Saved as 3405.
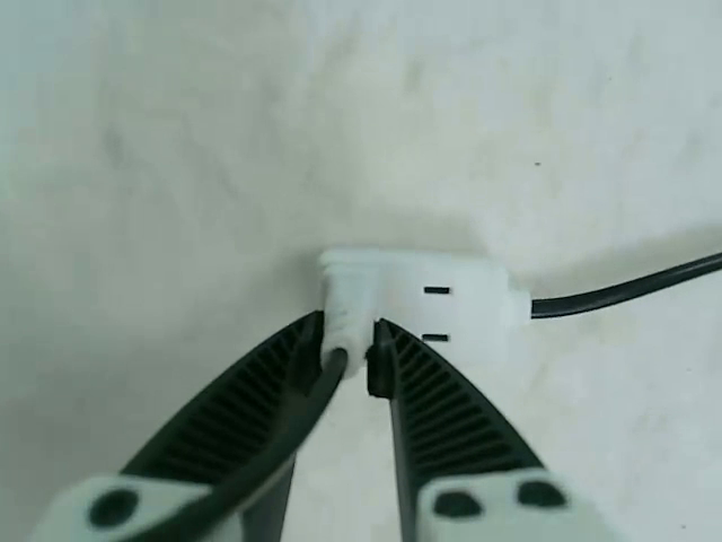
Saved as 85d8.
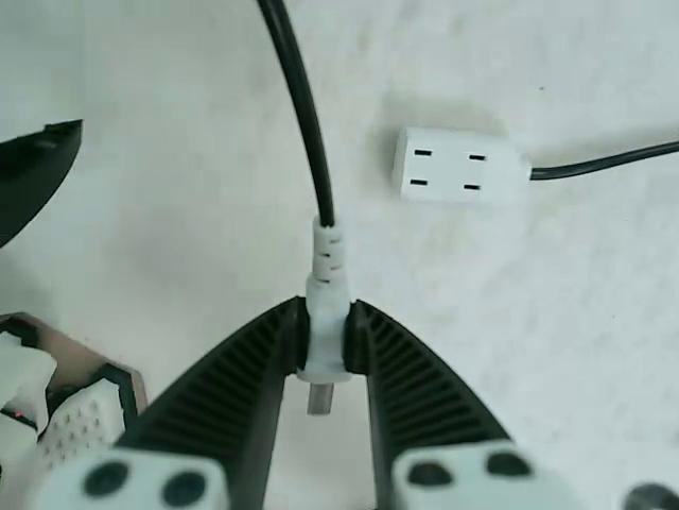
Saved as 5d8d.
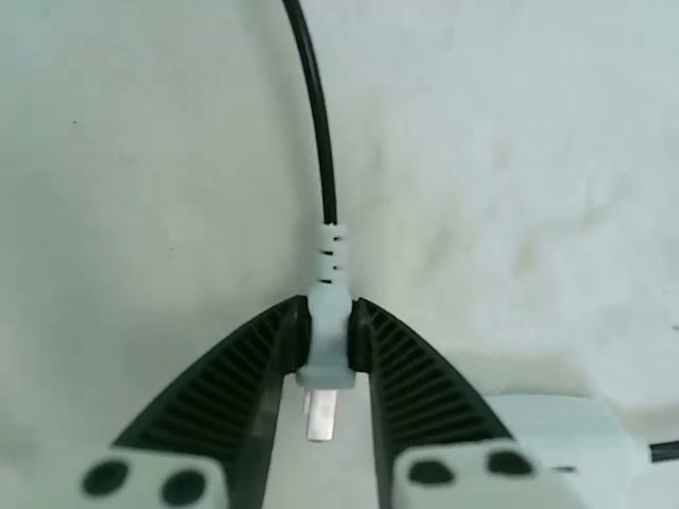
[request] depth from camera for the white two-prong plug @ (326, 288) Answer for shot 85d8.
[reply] Roughly 128 mm from the viewpoint.
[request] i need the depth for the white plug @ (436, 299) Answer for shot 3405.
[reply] About 142 mm.
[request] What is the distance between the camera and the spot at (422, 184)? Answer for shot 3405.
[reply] Estimated at 138 mm.
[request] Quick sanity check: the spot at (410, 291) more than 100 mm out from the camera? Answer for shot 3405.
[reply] yes
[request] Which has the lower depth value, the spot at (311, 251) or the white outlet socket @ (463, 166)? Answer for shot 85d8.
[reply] It's the white outlet socket @ (463, 166).
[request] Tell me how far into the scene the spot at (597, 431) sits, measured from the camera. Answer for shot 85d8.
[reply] Looks like 255 mm.
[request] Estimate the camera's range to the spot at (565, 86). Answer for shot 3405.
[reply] I'd say 133 mm.
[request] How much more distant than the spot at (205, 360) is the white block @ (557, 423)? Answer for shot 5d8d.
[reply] Looks like 25 mm.
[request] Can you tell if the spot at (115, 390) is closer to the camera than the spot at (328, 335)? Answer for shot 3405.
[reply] no
